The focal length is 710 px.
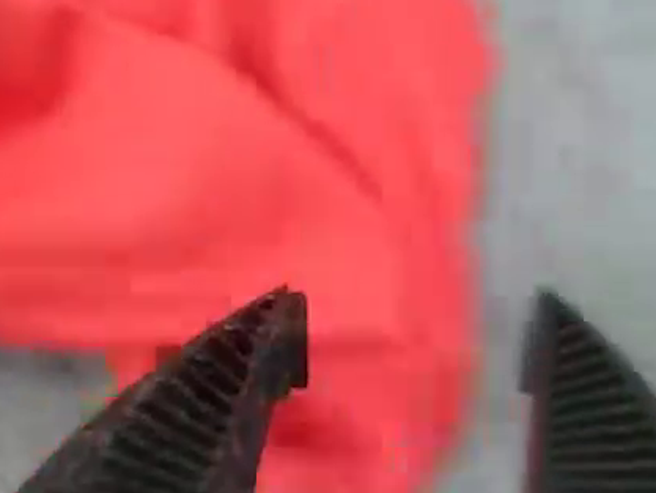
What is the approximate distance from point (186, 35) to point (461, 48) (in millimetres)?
72

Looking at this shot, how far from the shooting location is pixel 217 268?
0.640 ft

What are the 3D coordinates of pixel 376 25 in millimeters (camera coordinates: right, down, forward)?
(13, -57, 182)

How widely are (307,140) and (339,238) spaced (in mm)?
27

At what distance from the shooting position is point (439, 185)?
0.188 metres

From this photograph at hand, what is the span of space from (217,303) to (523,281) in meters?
0.083

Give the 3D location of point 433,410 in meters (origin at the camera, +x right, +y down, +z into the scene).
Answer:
(0.029, 0.045, 0.199)

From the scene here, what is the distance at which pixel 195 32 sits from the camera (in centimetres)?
18.4

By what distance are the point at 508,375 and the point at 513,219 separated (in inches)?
1.70

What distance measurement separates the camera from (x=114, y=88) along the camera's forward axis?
0.616ft

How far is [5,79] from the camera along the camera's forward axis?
0.183m

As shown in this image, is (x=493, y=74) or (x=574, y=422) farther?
(x=493, y=74)

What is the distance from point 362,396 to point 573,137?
0.295 feet

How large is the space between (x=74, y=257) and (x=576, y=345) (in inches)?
5.31

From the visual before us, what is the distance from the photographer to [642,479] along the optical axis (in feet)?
0.279

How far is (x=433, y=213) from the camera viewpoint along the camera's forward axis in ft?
0.622

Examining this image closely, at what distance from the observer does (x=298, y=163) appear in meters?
0.189

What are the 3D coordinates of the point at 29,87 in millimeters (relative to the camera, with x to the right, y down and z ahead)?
(-77, -41, 186)

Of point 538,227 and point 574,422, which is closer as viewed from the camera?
point 574,422

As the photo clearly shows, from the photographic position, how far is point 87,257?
7.60 inches
